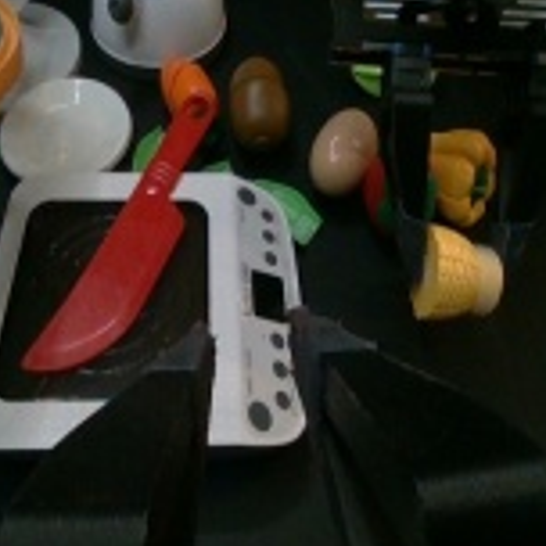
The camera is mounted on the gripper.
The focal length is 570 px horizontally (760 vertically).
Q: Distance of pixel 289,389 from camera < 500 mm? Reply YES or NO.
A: YES
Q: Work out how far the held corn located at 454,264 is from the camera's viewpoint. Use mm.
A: 317
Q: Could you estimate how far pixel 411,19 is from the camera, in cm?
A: 26.1
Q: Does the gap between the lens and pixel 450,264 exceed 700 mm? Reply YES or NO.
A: NO
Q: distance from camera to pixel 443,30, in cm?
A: 25.7
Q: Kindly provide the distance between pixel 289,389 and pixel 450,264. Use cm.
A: 10.3
